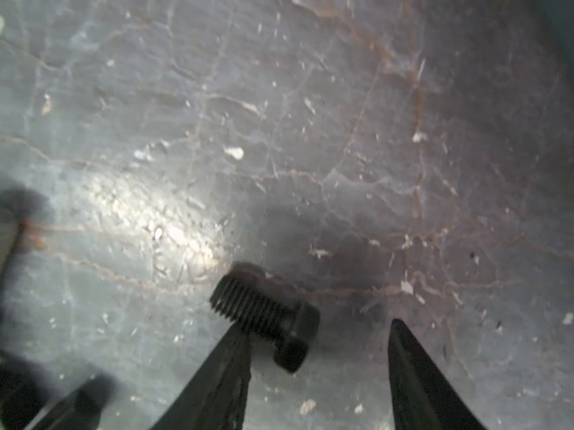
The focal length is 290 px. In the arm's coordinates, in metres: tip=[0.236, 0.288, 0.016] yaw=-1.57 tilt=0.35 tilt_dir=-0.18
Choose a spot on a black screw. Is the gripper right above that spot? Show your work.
Black screw: at (266, 317)
Going straight down, the gripper lands at: (315, 330)
Gap right in the image ≈ -0.015 m
Gap up in the image ≈ 0.012 m
Image right, in the arm's axes = (cos(yaw), sin(yaw)) = (cos(-1.57), sin(-1.57)) = (0.001, -1.000)
Image up, in the arm's axes = (-sin(yaw), cos(yaw)) = (1.000, 0.001)
Move = gap right · image right + gap up · image up = -0.015 · (0.001, -1.000) + 0.012 · (1.000, 0.001) = (0.012, 0.015) m
Goal = tip + move = (0.236, 0.288) + (0.012, 0.015) = (0.248, 0.303) m
Distance to move = √(0.012² + 0.015²) = 0.019 m
Lined up (within 0.02 m)? 0.019 < 0.02, so yes
